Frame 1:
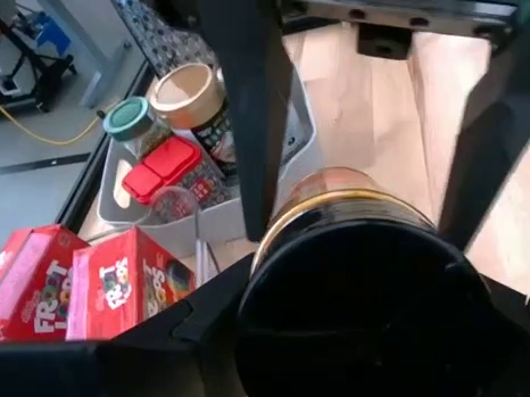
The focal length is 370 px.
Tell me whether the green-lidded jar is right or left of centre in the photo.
left
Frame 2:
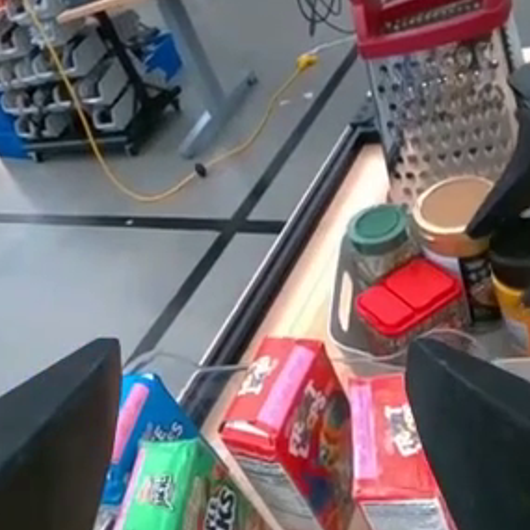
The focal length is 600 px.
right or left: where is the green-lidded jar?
right
